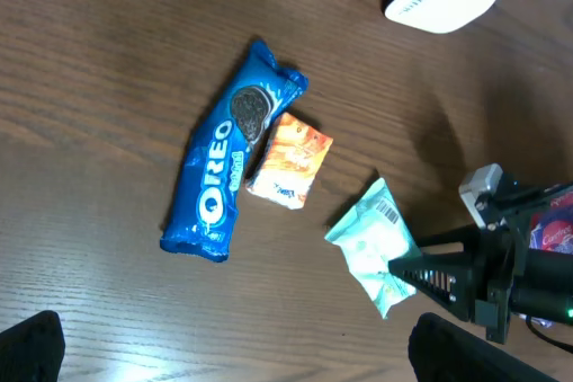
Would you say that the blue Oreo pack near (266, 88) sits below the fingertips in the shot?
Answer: no
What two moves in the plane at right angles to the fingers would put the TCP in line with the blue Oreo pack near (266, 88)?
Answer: right: 2.6 centimeters, then up: 2.4 centimeters
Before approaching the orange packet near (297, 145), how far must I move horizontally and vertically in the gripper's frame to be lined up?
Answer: right: 5.4 centimeters, then down: 2.2 centimeters
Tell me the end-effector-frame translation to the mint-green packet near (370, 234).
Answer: right: 13.2 centimeters, then down: 11.1 centimeters, then forward: 23.5 centimeters
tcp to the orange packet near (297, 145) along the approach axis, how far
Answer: 23.5 centimeters
